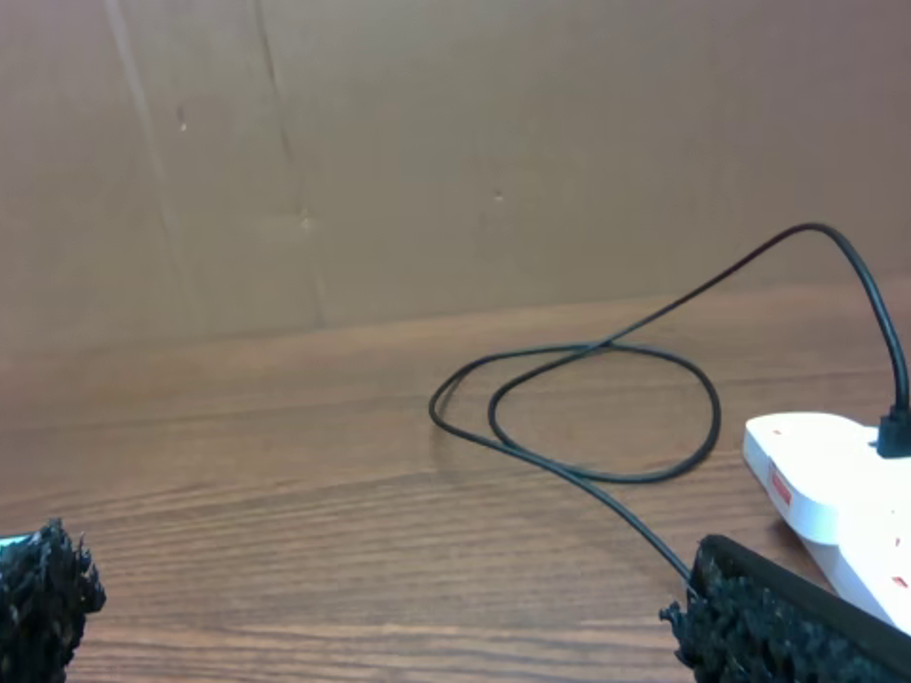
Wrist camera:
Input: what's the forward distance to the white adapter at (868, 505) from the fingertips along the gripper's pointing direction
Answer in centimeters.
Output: 14.2
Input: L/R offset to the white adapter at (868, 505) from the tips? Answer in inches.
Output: right 8.1
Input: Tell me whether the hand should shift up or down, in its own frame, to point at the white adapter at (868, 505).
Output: down
